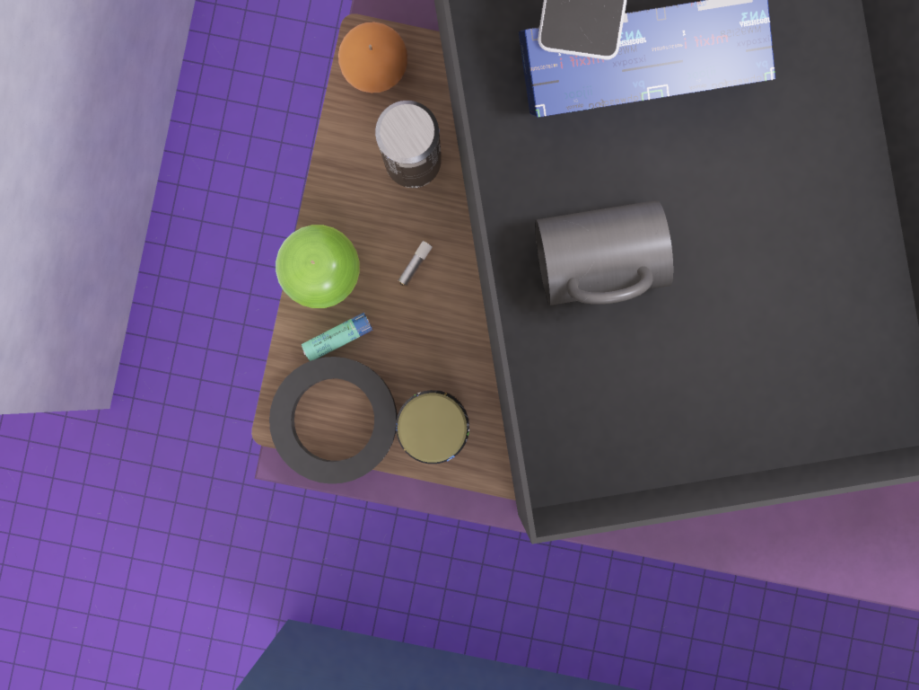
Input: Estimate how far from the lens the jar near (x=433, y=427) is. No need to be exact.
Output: About 1053 mm
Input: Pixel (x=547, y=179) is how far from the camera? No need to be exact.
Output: About 1172 mm
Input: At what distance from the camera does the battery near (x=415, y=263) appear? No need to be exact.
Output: About 1161 mm
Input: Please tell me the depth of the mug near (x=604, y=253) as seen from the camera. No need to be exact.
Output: About 1092 mm
